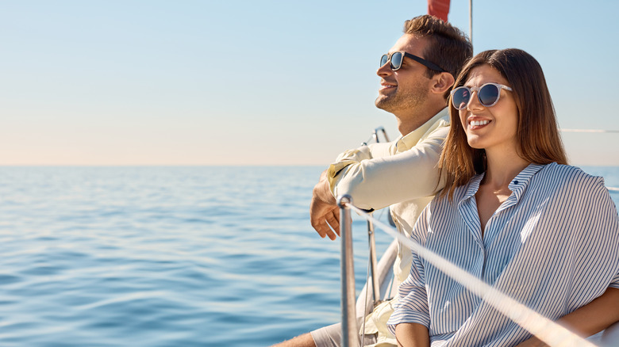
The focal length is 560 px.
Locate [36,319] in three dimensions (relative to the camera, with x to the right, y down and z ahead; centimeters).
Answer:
(-228, 122, 469)

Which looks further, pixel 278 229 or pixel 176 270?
pixel 278 229

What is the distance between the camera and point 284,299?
5.21 m

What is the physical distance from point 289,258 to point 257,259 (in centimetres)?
42

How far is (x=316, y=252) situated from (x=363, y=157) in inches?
234

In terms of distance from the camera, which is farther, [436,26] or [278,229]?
[278,229]

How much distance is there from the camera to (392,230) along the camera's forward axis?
1.28 metres

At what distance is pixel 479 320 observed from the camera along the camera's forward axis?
1.38 metres

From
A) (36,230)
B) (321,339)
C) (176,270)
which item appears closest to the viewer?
(321,339)

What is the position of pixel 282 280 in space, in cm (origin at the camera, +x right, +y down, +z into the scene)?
(-30, 116, 609)

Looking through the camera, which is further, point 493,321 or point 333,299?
point 333,299

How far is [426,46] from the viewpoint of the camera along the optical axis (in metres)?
2.16

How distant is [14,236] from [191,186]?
72.5ft

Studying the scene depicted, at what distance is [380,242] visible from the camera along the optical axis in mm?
9047

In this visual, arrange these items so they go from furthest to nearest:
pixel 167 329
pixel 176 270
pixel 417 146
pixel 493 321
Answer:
pixel 176 270 → pixel 167 329 → pixel 417 146 → pixel 493 321

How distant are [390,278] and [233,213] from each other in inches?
484

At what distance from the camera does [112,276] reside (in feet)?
21.0

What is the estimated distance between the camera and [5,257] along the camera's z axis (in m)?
7.82

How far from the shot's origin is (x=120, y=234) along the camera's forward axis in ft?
34.7

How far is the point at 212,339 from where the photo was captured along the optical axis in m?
4.14

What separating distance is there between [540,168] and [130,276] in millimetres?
5724

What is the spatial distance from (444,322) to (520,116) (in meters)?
0.58

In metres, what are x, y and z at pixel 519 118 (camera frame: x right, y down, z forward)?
(0.56, -0.15, 1.50)
